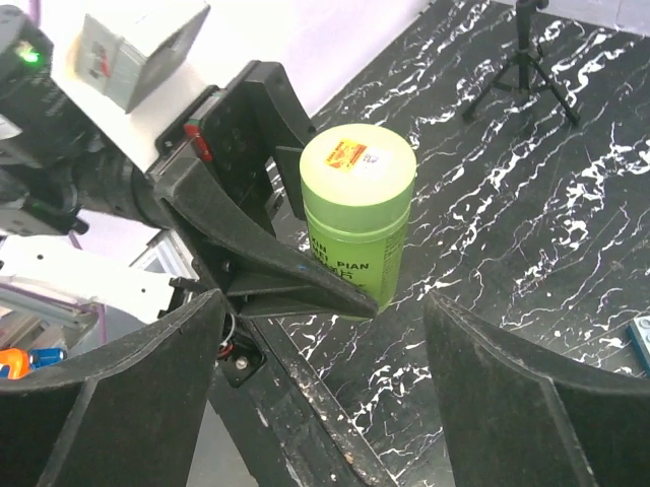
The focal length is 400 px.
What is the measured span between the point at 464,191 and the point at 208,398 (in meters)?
0.507

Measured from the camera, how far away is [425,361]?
0.510 metres

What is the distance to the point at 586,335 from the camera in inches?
17.68

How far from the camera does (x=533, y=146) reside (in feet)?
1.921

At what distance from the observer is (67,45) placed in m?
0.138

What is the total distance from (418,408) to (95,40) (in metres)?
0.486

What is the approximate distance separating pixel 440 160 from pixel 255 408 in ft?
1.565

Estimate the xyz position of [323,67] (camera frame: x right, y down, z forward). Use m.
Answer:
(-0.004, -0.381, 0.838)

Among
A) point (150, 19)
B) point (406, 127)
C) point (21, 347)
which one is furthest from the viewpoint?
point (21, 347)

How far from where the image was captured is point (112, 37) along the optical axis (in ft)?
0.410

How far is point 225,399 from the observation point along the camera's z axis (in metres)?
0.606

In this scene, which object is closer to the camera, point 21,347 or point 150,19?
point 150,19

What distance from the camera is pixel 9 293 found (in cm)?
69.8

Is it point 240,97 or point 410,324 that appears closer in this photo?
point 240,97

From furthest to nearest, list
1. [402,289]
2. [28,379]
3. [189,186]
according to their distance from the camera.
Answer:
[402,289], [189,186], [28,379]

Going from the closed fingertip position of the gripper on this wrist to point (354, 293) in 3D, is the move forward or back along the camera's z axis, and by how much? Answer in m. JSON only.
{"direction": "forward", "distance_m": 0.053}

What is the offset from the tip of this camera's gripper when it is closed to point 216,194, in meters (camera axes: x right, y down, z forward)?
(-0.045, -0.042, 0.020)

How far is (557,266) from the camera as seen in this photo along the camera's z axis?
49.6 cm

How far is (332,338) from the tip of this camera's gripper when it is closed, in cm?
44.4

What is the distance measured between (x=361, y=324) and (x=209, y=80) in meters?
0.436

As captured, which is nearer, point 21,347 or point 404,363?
point 404,363

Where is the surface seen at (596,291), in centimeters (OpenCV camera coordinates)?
(32.0, 5.2, 46.5)

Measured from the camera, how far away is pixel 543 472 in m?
0.070

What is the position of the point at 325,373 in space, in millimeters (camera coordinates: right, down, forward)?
(0, 177, 559)

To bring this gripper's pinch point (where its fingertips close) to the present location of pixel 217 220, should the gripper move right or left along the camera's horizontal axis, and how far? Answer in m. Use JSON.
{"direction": "left", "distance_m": 0.044}

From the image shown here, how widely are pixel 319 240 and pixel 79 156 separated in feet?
0.466

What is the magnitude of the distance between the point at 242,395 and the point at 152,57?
55.0 cm
